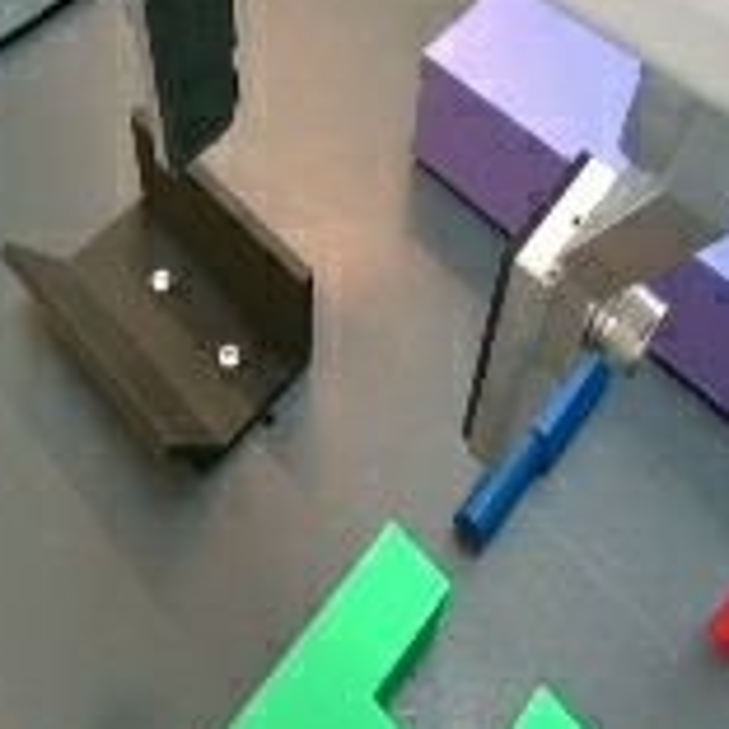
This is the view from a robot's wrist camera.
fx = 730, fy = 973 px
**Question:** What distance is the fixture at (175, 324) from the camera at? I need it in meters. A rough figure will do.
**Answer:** 0.35

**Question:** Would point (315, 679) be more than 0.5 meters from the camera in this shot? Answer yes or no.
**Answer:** No.

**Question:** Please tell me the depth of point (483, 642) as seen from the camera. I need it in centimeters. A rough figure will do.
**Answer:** 30

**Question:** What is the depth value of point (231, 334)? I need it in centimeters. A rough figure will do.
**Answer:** 35

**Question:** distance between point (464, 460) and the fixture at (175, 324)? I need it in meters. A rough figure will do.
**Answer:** 0.15

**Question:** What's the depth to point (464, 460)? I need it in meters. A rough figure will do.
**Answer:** 0.34

